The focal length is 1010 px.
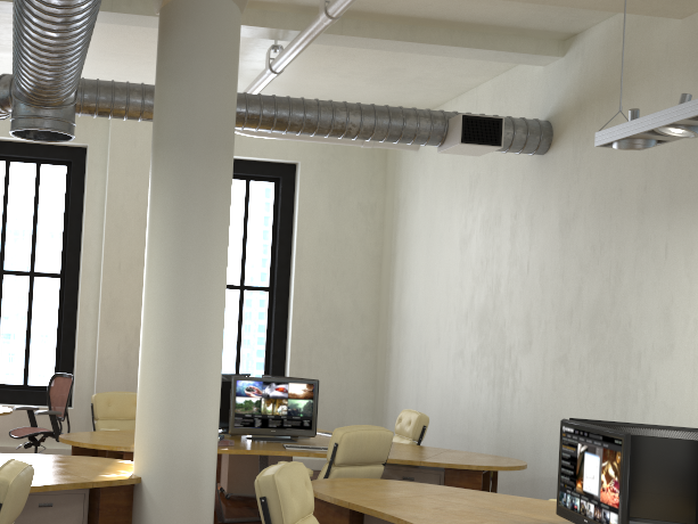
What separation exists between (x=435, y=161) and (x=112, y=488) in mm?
7109

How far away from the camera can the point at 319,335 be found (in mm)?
13187

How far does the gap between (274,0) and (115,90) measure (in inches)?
59.7

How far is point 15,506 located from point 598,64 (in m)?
6.70

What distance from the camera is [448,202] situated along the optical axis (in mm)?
11723

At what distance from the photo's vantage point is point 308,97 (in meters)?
11.8

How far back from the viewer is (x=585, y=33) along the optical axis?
9.34 metres

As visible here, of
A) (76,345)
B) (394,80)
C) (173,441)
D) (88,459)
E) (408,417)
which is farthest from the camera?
(76,345)

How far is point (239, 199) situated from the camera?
21.4 meters

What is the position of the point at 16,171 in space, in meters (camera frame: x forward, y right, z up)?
(18.61, -6.29, 1.76)

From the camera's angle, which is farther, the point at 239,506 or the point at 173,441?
the point at 239,506

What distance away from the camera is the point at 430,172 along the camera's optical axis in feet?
40.2

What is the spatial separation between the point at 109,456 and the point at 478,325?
4.42m

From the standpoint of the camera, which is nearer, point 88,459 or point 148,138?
point 88,459

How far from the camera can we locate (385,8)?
8.76m

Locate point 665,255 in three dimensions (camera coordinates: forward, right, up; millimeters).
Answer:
(8037, 2270, 32)

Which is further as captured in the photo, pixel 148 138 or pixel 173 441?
pixel 148 138

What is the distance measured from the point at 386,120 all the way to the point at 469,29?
106cm

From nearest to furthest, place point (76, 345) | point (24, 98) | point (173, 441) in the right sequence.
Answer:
point (173, 441) → point (24, 98) → point (76, 345)

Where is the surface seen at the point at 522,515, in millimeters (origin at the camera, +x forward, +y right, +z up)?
(5743, 925, -1388)

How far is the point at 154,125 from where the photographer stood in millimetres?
6226

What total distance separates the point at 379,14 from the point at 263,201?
1291 cm

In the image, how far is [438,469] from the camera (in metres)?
8.47
